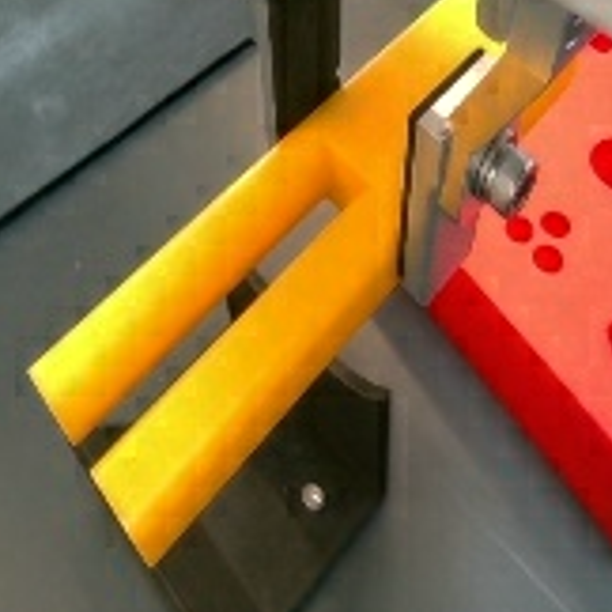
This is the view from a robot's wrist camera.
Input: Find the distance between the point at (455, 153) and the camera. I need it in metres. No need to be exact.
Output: 0.11 metres
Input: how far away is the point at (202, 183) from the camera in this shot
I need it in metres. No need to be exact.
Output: 0.42 metres
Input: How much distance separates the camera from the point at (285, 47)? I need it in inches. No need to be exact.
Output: 6 inches
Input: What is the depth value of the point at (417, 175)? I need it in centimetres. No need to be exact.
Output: 12 centimetres
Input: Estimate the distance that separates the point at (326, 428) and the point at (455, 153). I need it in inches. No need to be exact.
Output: 8 inches
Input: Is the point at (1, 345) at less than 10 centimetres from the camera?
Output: No
